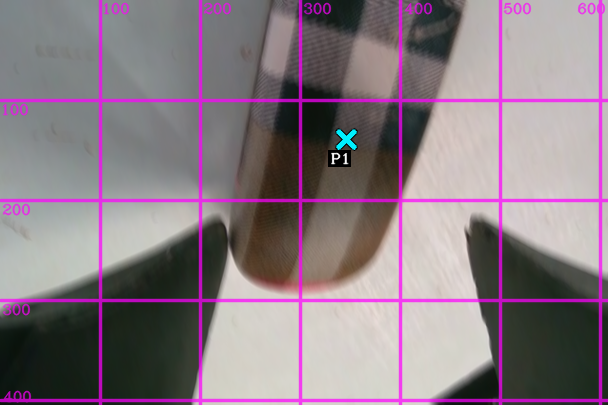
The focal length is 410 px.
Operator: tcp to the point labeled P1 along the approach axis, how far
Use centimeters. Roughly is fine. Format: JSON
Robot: {"estimate_cm": 1}
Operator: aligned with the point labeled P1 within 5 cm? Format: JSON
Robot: {"estimate": true}
